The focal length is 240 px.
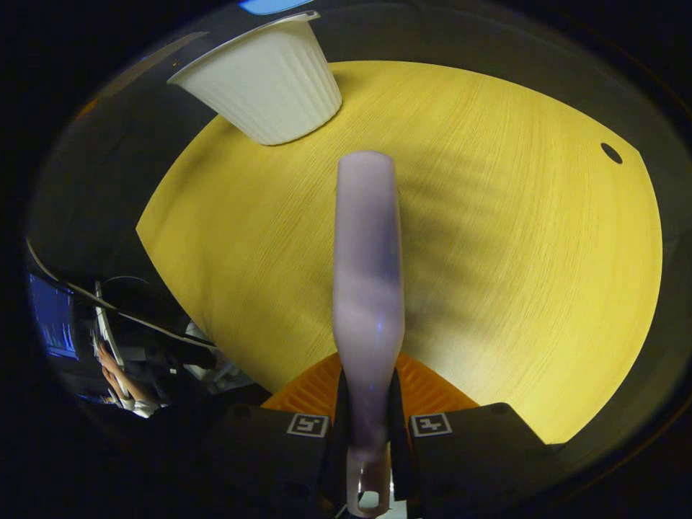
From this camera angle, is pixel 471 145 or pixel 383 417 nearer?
pixel 383 417

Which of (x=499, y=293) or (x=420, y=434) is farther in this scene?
(x=499, y=293)

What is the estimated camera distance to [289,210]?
19.5 centimetres

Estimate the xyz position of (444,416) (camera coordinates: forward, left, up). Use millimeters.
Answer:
(58, -34, -64)

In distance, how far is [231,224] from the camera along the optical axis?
0.211 m

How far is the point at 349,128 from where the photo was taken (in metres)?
0.200

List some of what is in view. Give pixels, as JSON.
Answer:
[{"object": "broom", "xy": [368, 267]}, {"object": "desktop", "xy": [515, 251]}, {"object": "bin", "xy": [268, 83]}]

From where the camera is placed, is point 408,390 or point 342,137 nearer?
point 408,390

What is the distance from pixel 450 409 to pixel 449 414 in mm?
14

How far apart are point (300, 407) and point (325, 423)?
0.069ft

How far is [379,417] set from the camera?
8.6 cm

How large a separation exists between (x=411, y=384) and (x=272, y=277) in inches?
5.67

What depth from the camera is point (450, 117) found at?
0.577 feet

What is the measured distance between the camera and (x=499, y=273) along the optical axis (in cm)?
14.5

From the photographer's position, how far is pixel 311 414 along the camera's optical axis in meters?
0.072

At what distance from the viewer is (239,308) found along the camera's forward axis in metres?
0.196

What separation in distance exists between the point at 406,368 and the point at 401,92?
300mm

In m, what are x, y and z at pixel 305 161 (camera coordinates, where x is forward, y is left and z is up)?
(0.204, 0.040, 0.108)
